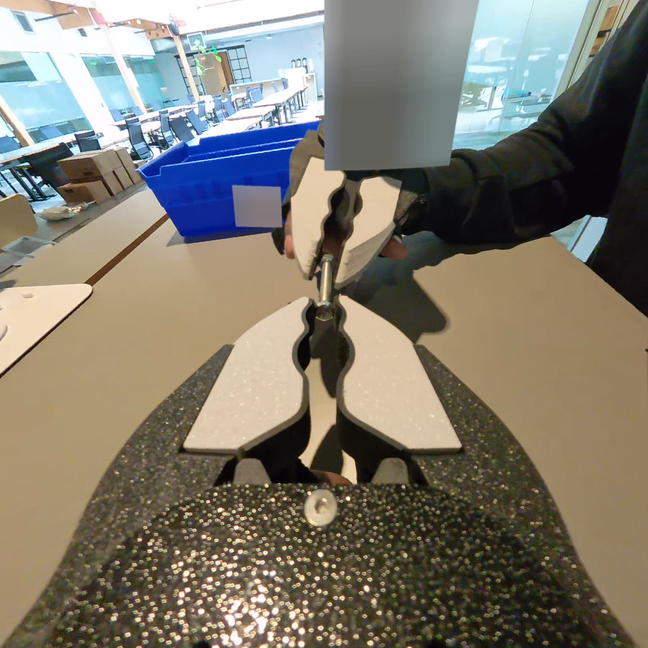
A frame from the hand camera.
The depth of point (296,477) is 0.163 m.
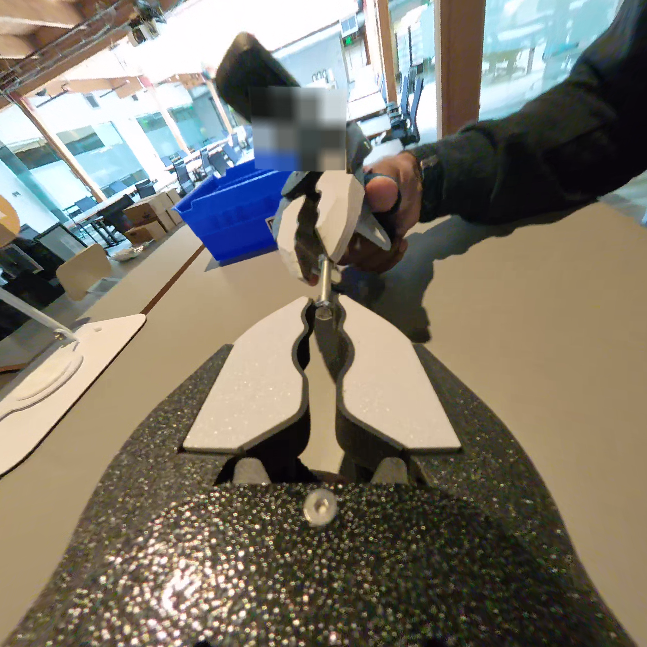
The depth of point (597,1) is 2.451 m.
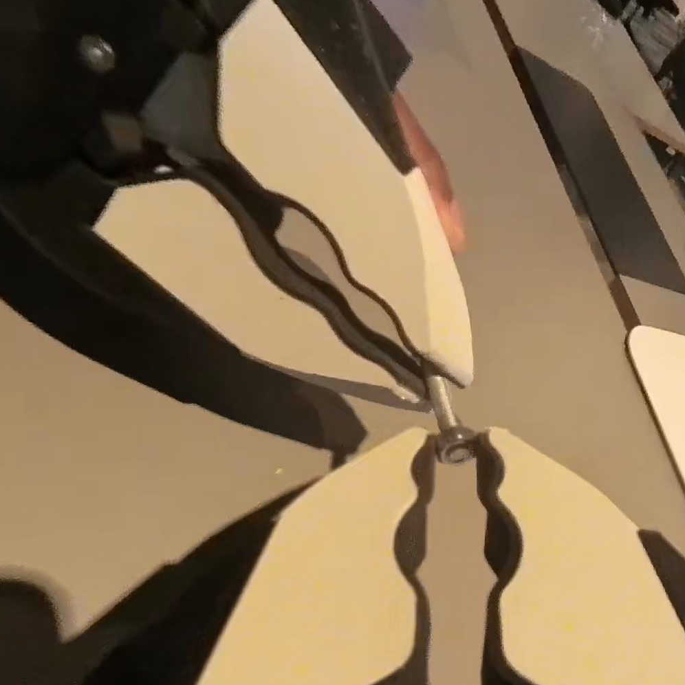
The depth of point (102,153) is 0.146 m.
